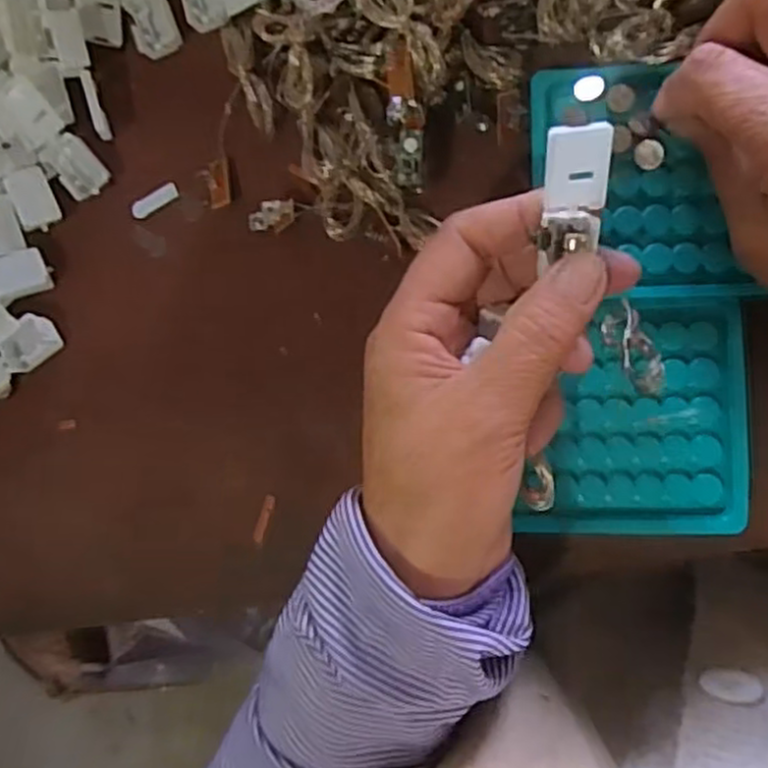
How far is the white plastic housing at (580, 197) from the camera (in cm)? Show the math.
Opposite edges: (556, 126), (542, 273)
True size ≈ 4.7 cm
Apparent size = √((556 − 542)² + (273 − 126)²) = 148 px
Focal length ≈ 730 px
Distance = focal length × true size / apparent size = 730 × 4.7 / 148 = 23.2 cm
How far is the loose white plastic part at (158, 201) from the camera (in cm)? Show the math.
Opposite edges: (132, 214), (177, 188)
True size ≈ 2.4 cm
Apparent size = √((177 − 132)² + (214 − 188)²) = 52 px
Distance = focal length × true size / apparent size = 730 × 2.4 / 52 = 33.7 cm
